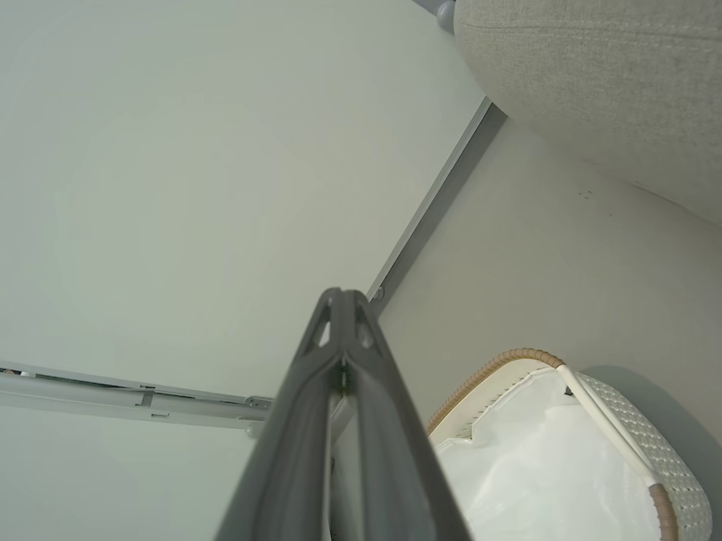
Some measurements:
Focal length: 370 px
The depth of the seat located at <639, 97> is 21.2 centimetres.
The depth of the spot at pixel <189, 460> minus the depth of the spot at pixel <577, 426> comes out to 30.3 centimetres.
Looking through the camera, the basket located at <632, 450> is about 28.6 centimetres away.
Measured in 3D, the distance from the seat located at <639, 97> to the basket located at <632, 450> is 24.7 centimetres.
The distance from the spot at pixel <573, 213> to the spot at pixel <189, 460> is 83.5 centimetres.
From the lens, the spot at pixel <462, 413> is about 47.8 centimetres away.
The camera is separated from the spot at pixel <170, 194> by 63.7 centimetres.
